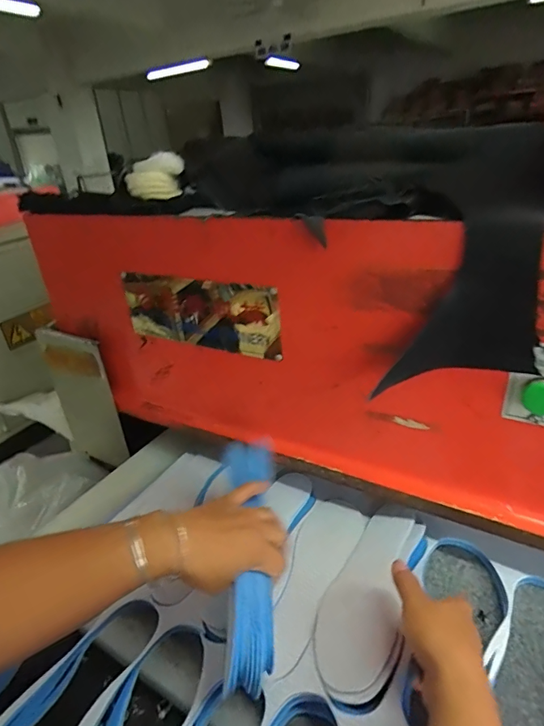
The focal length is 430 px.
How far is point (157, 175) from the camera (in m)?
0.621
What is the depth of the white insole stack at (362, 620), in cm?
48.3
